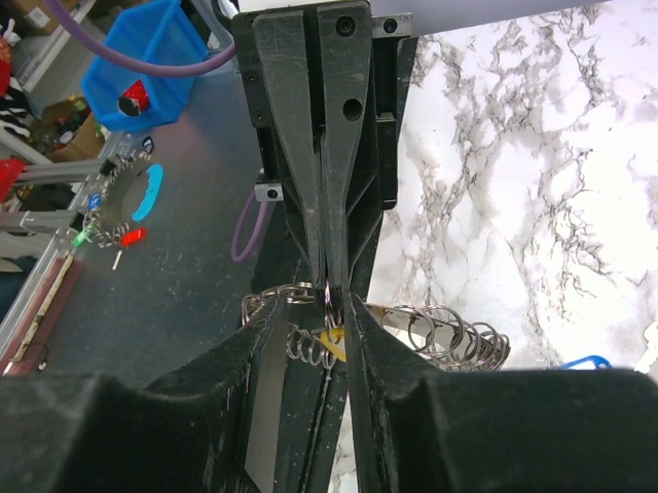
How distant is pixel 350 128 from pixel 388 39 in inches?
2.12

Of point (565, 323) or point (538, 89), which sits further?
point (538, 89)

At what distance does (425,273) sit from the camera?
0.43 metres

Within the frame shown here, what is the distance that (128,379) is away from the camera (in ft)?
1.68

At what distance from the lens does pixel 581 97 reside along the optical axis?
1.532ft

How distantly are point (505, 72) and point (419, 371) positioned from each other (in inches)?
21.90

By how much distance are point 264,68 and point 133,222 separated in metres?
0.58

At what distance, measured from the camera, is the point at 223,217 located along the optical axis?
58.9 cm

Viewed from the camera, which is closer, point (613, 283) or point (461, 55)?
point (613, 283)

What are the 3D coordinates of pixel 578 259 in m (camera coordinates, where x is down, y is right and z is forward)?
(0.010, 0.237, 0.384)

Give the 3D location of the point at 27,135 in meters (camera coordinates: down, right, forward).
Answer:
(-0.586, -1.567, 2.053)

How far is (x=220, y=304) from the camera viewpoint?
515 mm

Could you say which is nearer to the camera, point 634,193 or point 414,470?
point 414,470

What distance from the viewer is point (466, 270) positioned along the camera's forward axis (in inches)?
16.51

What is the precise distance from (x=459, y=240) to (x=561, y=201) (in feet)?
0.36

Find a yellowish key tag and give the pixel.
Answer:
[331, 348]

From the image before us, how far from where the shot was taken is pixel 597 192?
40.7 cm

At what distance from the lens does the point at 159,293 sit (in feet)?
1.84
